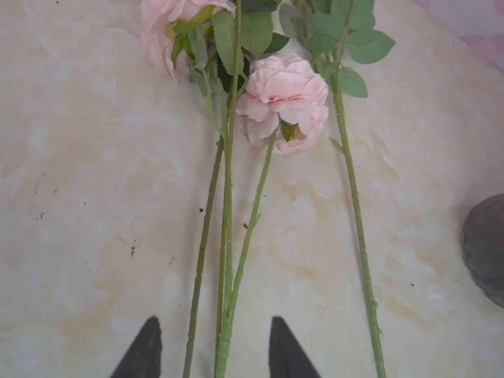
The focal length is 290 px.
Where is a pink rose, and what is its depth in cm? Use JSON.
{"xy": [286, 92], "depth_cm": 21.4}
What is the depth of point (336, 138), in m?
0.273
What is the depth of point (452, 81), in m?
0.352
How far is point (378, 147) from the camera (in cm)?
28.5
